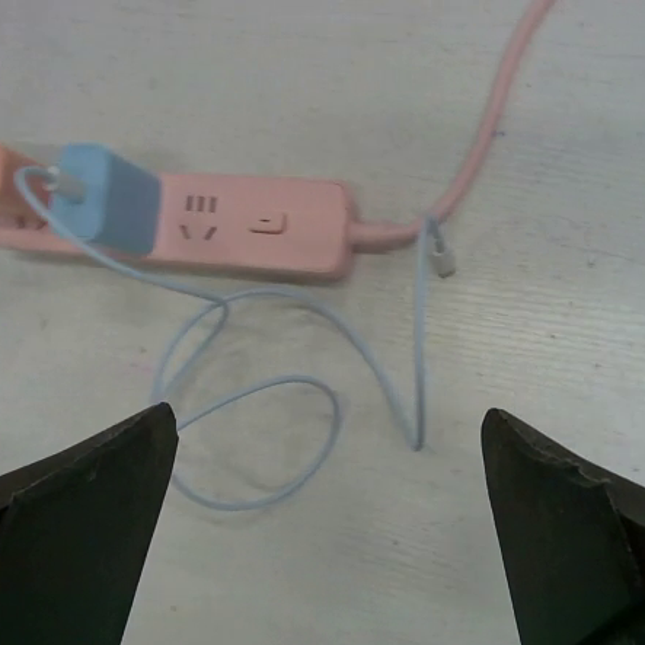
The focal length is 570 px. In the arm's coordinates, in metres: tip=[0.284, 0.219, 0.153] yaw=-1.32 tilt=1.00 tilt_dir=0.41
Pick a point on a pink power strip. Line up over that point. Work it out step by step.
Pink power strip: pixel (271, 226)
Spot straight below the gripper: (404, 418)
Error right in the image: about -0.058 m
Error up in the image: about 0.090 m
Image right, in the arm's axes = (cos(yaw), sin(yaw)) = (cos(-1.32), sin(-1.32)) = (0.248, -0.969)
Image up, in the arm's axes = (-sin(yaw), cos(yaw)) = (0.969, 0.248)
Move = error right * image right + error up * image up = -0.058 * (0.248, -0.969) + 0.090 * (0.969, 0.248) = (0.073, 0.079) m
New position = tip + move = (0.284, 0.219) + (0.073, 0.079) = (0.357, 0.298) m
Distance to move = sqrt(0.073^2 + 0.079^2) = 0.108 m
Lined up before moving (within 0.02 m)? 0.108 >= 0.02, so no
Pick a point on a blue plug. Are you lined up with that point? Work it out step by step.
Blue plug: pixel (115, 211)
Spot straight below the gripper: (404, 418)
Error right in the image: about -0.119 m
Error up in the image: about 0.091 m
Image right, in the arm's axes = (cos(yaw), sin(yaw)) = (cos(-1.32), sin(-1.32)) = (0.248, -0.969)
Image up, in the arm's axes = (-sin(yaw), cos(yaw)) = (0.969, 0.248)
Move = error right * image right + error up * image up = -0.119 * (0.248, -0.969) + 0.091 * (0.969, 0.248) = (0.059, 0.138) m
New position = tip + move = (0.284, 0.219) + (0.059, 0.138) = (0.343, 0.357) m
Distance to move = sqrt(0.059^2 + 0.138^2) = 0.150 m
Lined up (within 0.02 m)? 0.150 >= 0.02, so no
